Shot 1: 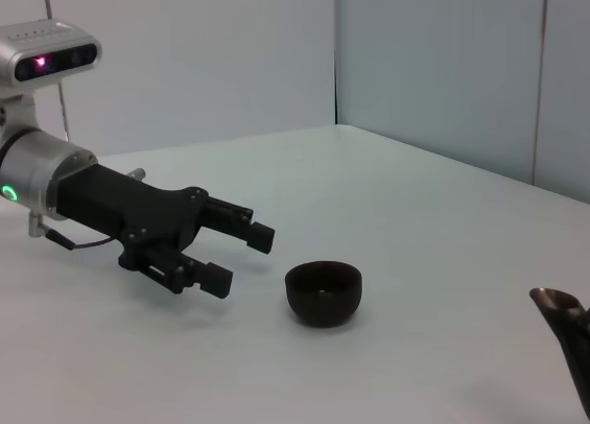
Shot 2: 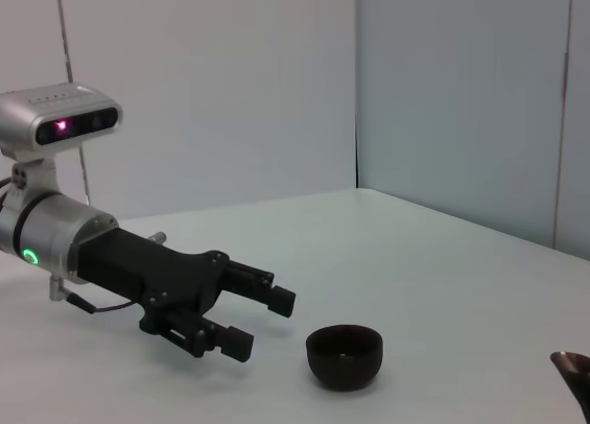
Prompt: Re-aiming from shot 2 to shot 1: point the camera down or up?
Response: down

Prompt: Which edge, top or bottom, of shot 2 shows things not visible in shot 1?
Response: top

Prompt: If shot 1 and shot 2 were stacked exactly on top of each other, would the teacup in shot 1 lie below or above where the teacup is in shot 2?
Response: above

